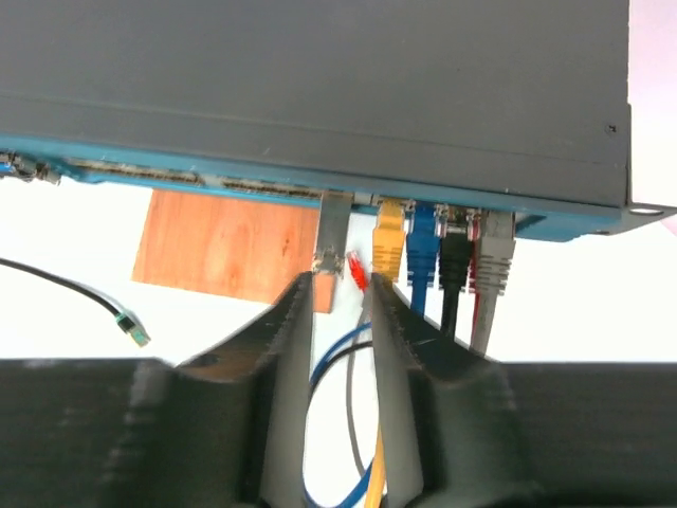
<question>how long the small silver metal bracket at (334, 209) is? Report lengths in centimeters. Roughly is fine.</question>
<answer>I'd guess 4 centimeters.</answer>
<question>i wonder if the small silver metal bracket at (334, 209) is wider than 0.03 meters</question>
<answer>No</answer>
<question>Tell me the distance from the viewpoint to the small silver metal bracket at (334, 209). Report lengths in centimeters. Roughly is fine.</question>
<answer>About 18 centimeters from the camera.</answer>
